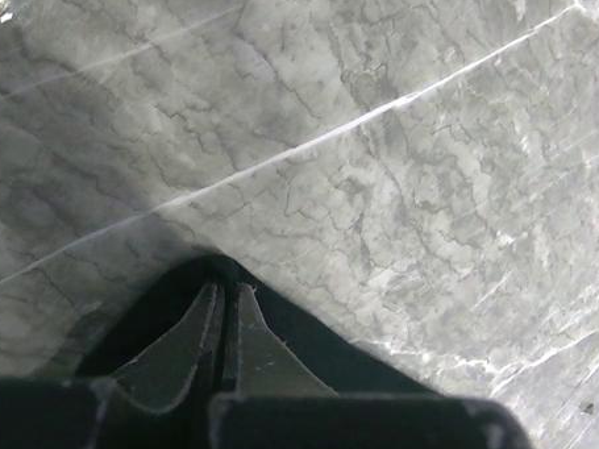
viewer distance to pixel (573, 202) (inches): 11
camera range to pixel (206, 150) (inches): 5
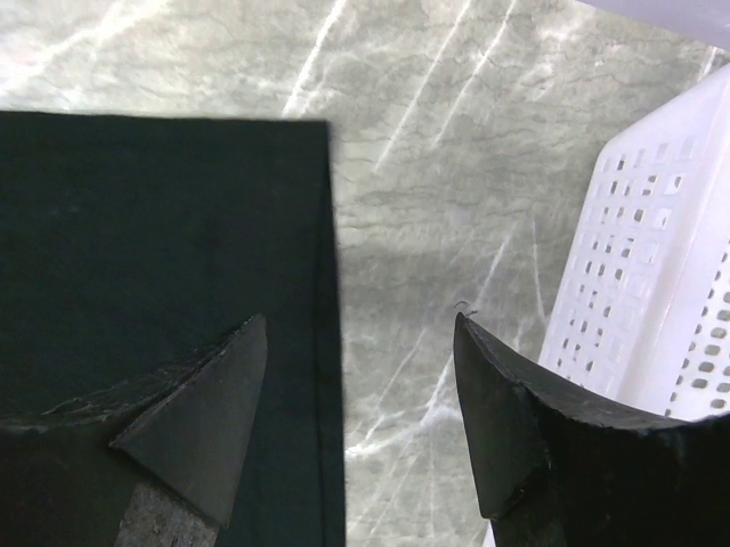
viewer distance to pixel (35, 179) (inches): 7
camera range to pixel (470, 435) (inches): 5
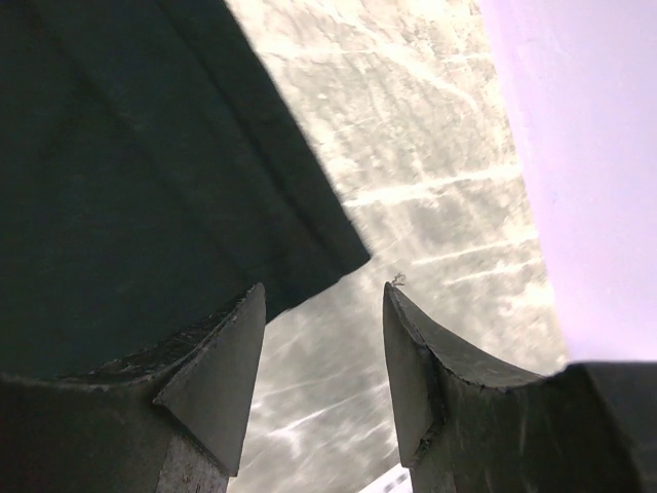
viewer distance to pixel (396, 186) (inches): 9
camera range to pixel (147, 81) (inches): 7
